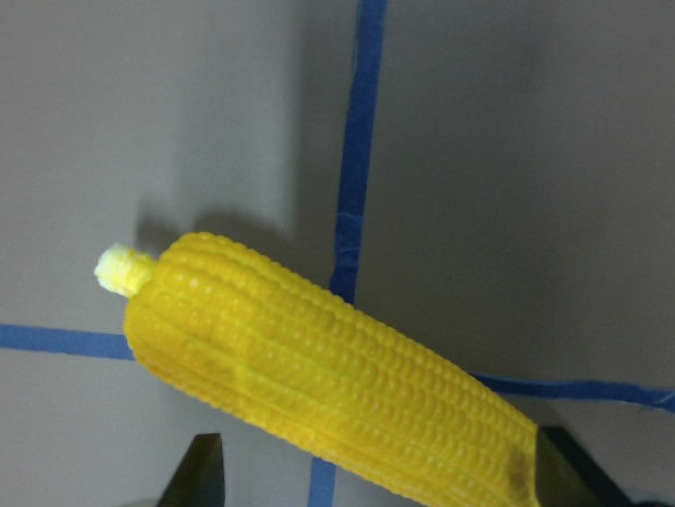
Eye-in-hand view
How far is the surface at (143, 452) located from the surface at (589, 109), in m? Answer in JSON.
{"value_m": 0.236}
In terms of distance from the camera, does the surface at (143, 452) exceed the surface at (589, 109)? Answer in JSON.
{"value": true}
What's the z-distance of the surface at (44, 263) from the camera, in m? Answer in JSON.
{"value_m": 0.212}
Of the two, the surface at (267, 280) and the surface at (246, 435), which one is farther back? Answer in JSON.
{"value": "surface at (246, 435)"}
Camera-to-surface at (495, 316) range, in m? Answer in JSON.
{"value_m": 0.217}
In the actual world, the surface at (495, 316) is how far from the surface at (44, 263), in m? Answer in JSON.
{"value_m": 0.188}
